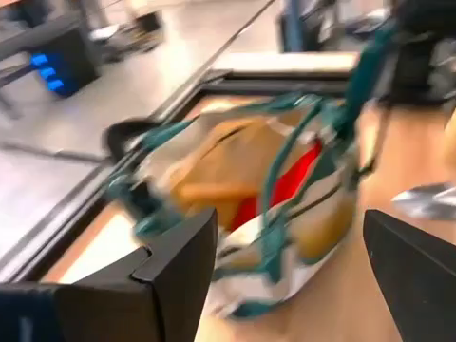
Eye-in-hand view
(1) Suppose the planner flips the frame vertically. Which side, left or right, holds the bag at (311, 217)?
Solution: Right
(2) If I tell the robot to shift its gripper leftward in the camera frame, will that help it reach the trowel at (442, 200)?
Solution: No
(3) To tow the bag at (311, 217) toward the nearer side edge of the picture, do you pull it left?
Solution: No
